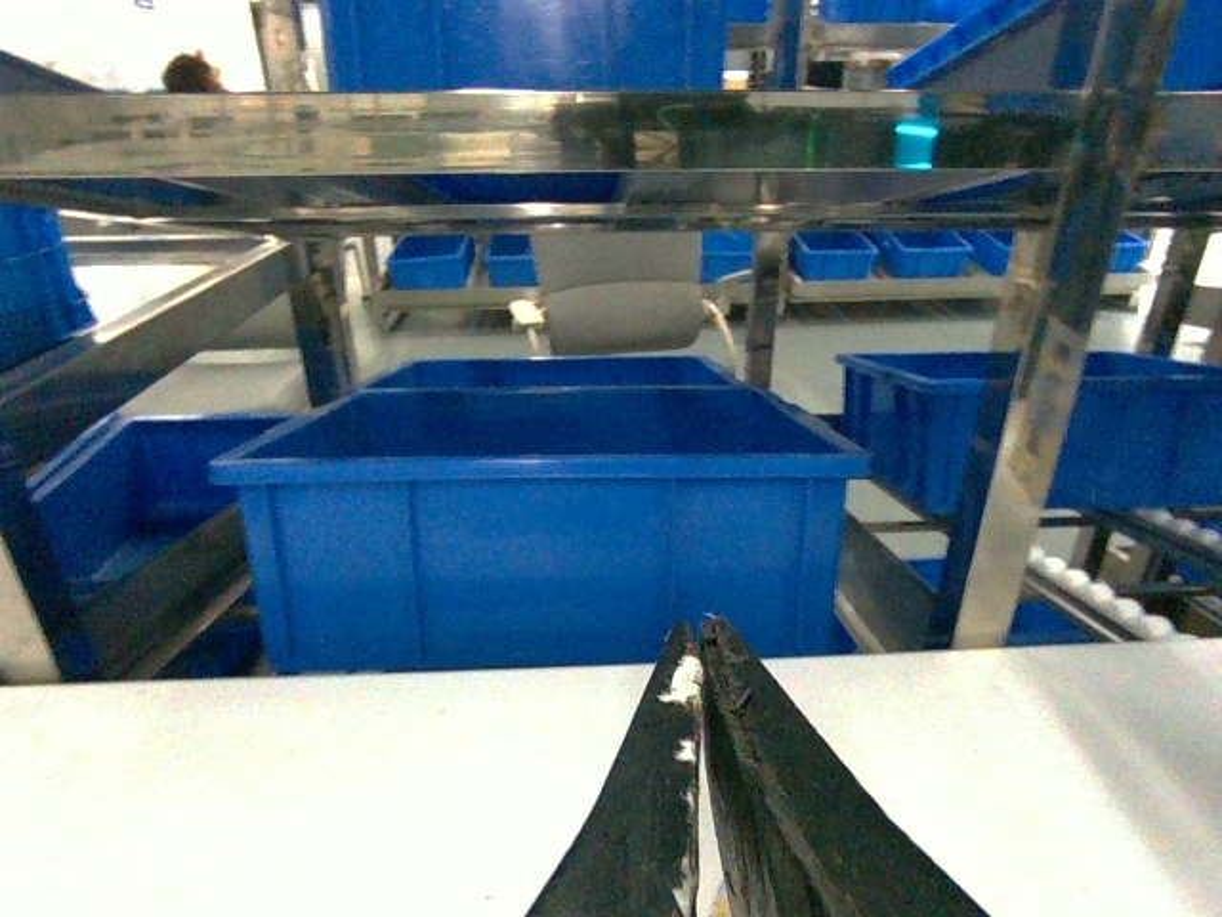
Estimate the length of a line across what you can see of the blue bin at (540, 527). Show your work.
True span ~ 43.1 cm
Edges: (246, 534), (840, 521)
Span in the image = sqrt((840 - 246)**2 + (534 - 521)**2) = 594 px
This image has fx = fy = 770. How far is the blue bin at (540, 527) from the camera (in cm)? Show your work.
Depth = focal length * true span / span in the image = 770 * 43.1 / 594 = 55.9 cm
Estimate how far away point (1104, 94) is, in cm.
37.5
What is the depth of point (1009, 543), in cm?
49.8
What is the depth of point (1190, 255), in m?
1.099
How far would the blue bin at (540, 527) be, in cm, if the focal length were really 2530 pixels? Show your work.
Depth = focal length * true span / span in the image = 2530 * 43.1 / 594 = 183.6 cm
